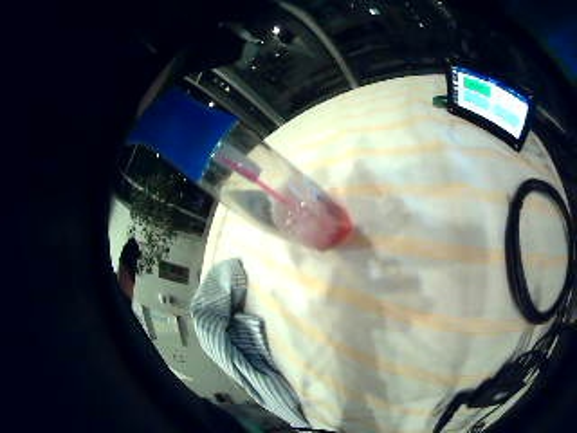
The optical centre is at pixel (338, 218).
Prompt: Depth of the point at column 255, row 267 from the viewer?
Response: 27 cm.

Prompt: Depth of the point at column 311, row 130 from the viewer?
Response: 34 cm.

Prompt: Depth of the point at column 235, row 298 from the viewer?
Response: 24 cm.

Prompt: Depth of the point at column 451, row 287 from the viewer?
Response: 11 cm.

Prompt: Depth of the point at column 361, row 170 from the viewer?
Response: 20 cm.

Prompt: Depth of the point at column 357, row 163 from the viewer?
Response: 21 cm.

